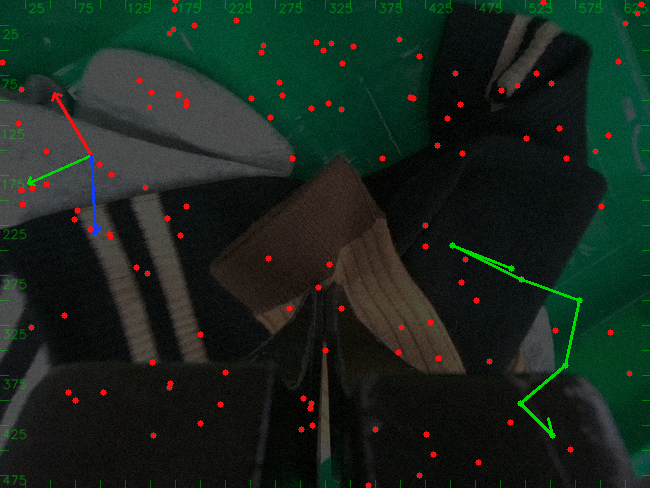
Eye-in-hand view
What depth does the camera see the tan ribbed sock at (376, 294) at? 14.5 cm.
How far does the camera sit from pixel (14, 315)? 13.9 cm.
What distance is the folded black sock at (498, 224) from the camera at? 15.0 cm.
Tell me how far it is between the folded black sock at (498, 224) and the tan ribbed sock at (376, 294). 5.4 cm.
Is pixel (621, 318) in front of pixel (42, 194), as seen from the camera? No.
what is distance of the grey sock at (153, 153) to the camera 14.2 cm.
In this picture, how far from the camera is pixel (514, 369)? 16.1 cm.
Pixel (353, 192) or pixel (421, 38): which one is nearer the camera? Pixel (353, 192).
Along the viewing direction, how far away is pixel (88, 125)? 13.5 cm.
